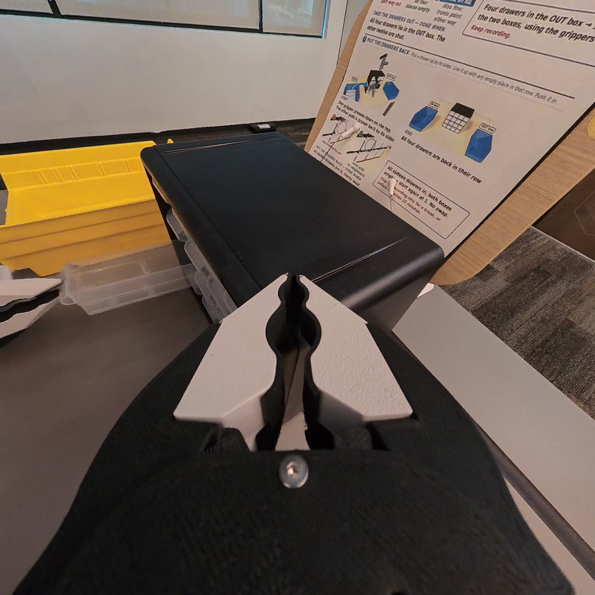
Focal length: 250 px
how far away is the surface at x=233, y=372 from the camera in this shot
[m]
0.076 metres
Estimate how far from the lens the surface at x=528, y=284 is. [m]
1.611 metres
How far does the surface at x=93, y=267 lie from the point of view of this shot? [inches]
11.2 inches
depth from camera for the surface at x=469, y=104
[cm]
25.0 centimetres
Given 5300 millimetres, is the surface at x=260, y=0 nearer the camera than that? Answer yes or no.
Yes
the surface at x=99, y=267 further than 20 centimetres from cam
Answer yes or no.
Yes
